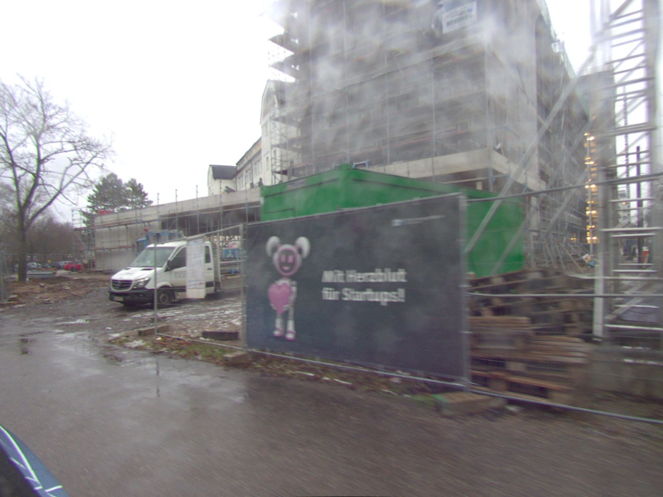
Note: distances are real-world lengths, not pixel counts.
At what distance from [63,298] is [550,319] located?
64.2 ft

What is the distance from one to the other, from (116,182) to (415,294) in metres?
88.6

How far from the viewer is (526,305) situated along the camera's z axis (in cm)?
541

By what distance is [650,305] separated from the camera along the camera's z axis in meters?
5.58

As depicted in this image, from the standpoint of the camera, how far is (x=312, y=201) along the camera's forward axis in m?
6.82

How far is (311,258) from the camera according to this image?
521 cm

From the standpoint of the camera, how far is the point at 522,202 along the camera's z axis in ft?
33.0

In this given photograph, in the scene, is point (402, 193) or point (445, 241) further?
point (402, 193)

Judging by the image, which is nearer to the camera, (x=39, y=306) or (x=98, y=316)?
(x=98, y=316)

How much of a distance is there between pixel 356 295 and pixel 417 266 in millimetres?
807

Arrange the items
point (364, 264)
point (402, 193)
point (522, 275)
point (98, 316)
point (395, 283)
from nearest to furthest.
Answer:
1. point (395, 283)
2. point (364, 264)
3. point (522, 275)
4. point (402, 193)
5. point (98, 316)

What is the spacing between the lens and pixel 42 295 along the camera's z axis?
61.0 feet

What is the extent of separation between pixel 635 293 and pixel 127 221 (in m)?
39.7

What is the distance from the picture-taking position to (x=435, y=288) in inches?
161

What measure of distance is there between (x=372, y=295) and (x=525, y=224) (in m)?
3.36

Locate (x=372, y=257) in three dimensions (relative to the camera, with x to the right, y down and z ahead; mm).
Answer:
(463, 102, 4616)

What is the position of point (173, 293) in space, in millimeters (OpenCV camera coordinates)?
(-5427, 1497, 14491)

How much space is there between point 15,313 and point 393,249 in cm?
1430

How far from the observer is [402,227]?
171 inches

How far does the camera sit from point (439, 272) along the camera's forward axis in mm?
4039

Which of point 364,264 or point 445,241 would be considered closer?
point 445,241

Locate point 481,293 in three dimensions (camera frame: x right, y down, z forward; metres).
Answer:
(1.38, 0.40, 3.75)

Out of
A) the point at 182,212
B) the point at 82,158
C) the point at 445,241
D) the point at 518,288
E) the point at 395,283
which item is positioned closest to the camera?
the point at 445,241
